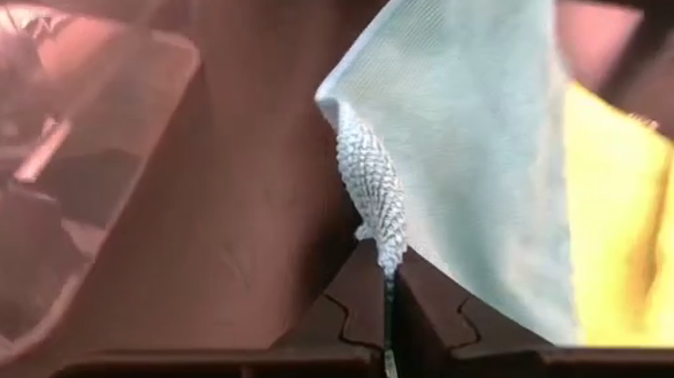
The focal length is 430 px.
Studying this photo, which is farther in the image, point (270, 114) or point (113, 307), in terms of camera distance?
point (270, 114)

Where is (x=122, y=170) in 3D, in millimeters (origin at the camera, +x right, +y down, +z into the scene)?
(-117, -10, 237)

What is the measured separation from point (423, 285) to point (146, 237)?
175 millimetres

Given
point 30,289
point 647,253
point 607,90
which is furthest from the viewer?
point 607,90

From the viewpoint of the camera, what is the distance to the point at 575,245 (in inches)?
9.54

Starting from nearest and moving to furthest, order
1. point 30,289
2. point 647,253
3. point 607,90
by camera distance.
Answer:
point 30,289
point 647,253
point 607,90

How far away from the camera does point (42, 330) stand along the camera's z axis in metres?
0.180

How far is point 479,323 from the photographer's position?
0.064 meters

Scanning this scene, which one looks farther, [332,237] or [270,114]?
[270,114]

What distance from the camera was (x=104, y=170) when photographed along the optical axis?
23.5cm

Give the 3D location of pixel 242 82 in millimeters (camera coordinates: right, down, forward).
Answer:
(-65, -74, 300)

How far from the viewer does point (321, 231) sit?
23.4cm

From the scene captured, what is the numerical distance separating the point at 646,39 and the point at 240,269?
1.565ft

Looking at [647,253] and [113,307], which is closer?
[113,307]

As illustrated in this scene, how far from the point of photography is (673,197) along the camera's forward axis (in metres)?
0.270

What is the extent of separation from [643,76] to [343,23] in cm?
28.1

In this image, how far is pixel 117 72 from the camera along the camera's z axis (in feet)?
0.932

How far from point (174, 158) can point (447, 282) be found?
207 millimetres

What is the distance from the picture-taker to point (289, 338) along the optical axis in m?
0.061

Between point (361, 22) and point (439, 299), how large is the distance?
1.129 ft

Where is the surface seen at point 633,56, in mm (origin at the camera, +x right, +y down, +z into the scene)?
(288, -129, 411)

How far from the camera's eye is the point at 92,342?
181mm
